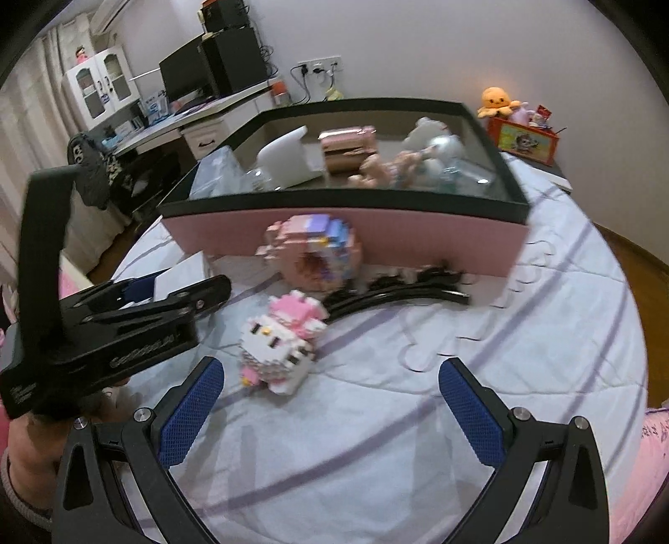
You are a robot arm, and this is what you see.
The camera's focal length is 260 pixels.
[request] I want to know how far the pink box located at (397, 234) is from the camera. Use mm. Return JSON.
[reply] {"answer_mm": 147}
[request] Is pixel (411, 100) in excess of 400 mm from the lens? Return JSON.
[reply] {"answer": false}
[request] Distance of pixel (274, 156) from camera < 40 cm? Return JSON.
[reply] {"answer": true}
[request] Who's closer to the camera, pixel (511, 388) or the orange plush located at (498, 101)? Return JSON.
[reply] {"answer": "pixel (511, 388)"}
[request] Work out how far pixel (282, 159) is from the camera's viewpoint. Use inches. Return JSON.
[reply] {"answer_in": 8.4}
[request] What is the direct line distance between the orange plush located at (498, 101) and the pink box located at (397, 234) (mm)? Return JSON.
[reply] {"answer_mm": 1120}
